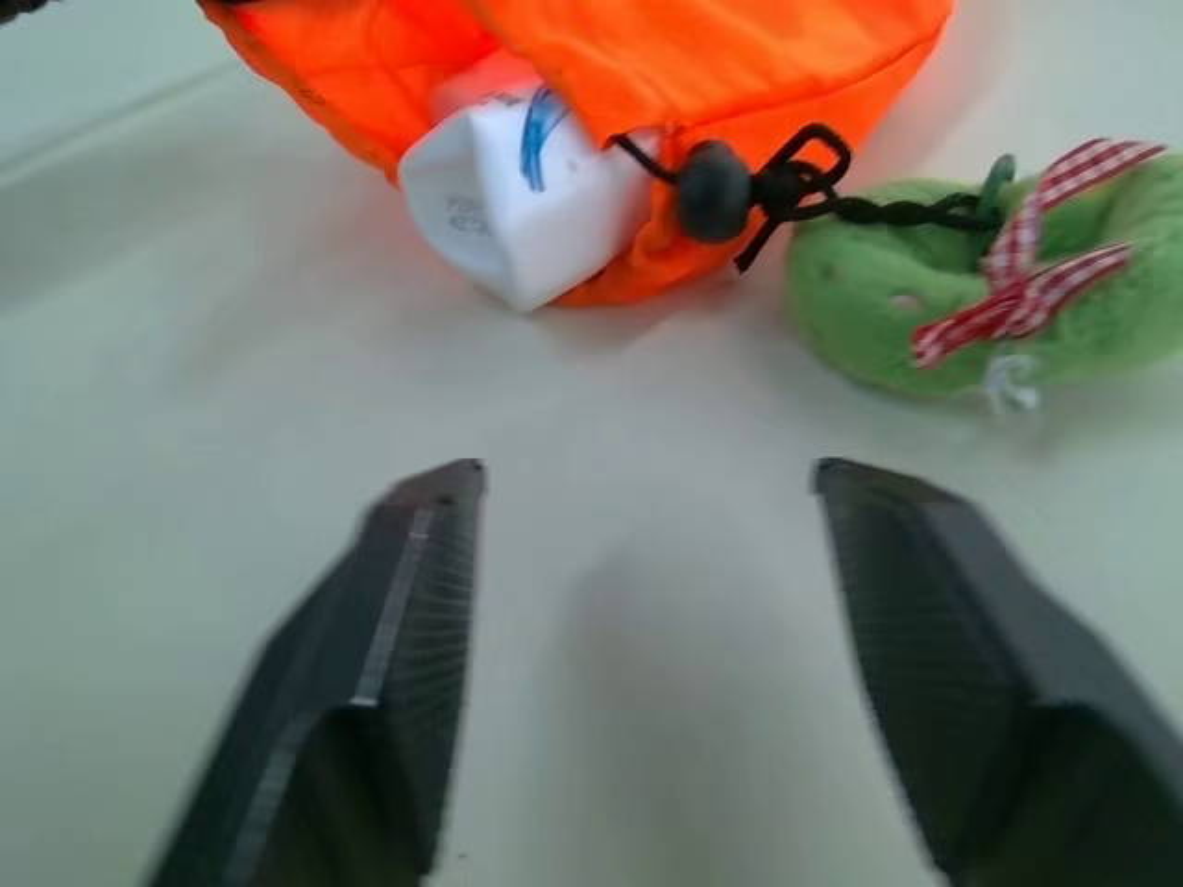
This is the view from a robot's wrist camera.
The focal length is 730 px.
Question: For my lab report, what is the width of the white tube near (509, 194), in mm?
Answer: Probably around 45 mm.

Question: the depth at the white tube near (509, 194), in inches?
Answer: I'd estimate 5.6 in.

